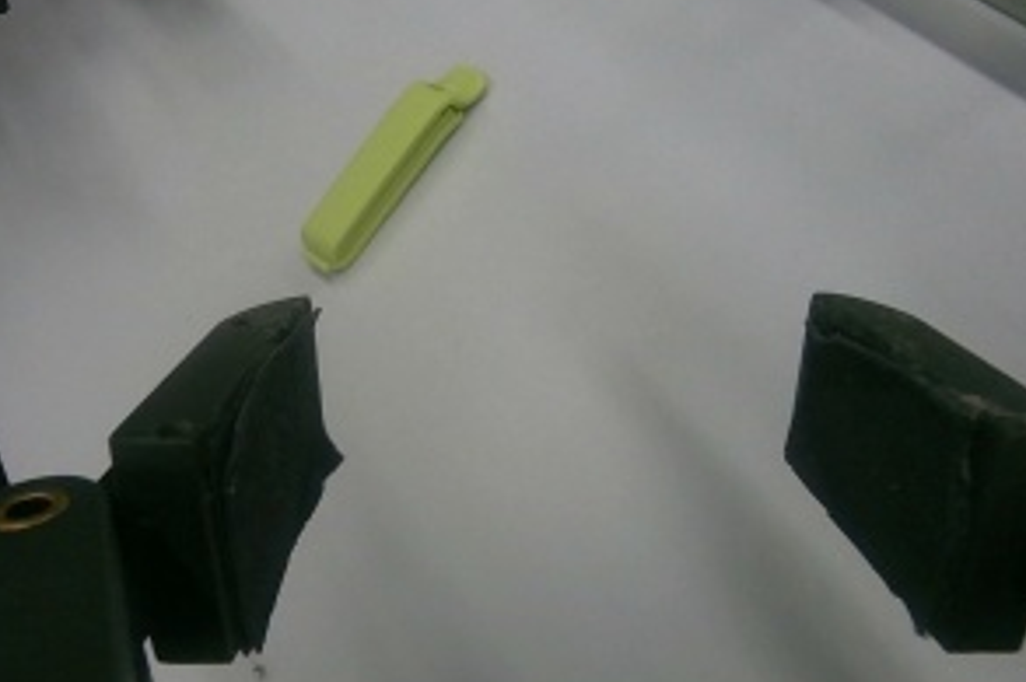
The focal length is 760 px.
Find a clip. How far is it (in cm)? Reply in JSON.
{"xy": [386, 169], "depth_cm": 19.3}
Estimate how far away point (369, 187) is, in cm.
19.3
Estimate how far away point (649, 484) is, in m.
0.157
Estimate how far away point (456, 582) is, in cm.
16.3
